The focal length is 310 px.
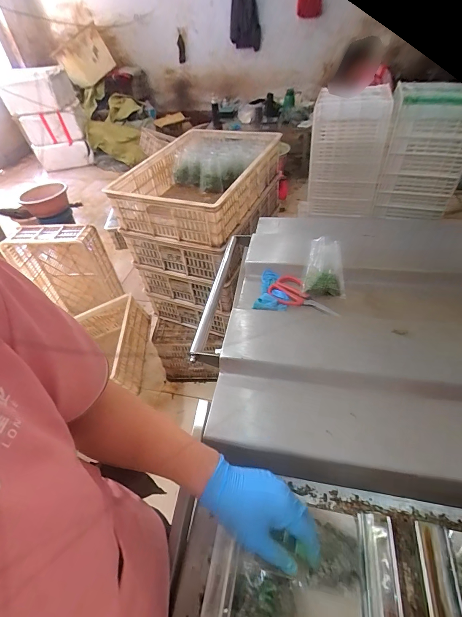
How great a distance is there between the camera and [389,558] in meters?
0.455

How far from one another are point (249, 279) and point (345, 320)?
256mm

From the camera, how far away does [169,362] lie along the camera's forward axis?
161.9cm

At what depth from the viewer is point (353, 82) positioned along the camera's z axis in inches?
88.12

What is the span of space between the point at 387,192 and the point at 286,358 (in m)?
1.291

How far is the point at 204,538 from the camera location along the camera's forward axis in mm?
511

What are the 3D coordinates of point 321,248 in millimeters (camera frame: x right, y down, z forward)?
(217, -143, 750)

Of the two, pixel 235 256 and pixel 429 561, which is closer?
pixel 429 561

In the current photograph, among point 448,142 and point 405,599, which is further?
point 448,142

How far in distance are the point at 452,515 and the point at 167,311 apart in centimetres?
126.6

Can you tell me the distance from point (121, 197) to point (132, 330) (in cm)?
56.4

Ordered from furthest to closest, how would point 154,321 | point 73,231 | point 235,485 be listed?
point 154,321 → point 73,231 → point 235,485

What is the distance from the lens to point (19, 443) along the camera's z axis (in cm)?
22.5

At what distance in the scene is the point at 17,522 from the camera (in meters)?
0.203

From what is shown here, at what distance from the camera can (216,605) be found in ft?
1.391

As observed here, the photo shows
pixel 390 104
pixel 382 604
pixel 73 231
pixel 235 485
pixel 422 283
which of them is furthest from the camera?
pixel 73 231

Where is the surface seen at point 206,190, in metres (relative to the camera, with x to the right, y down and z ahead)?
(-0.109, -0.530, 1.411)

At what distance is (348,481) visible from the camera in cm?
52.1

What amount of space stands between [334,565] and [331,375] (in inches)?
10.57

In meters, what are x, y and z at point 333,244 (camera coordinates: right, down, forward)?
(0.241, -0.150, 0.737)

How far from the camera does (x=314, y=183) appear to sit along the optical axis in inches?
65.23

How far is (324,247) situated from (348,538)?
566 millimetres

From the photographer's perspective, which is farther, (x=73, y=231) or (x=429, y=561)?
(x=73, y=231)
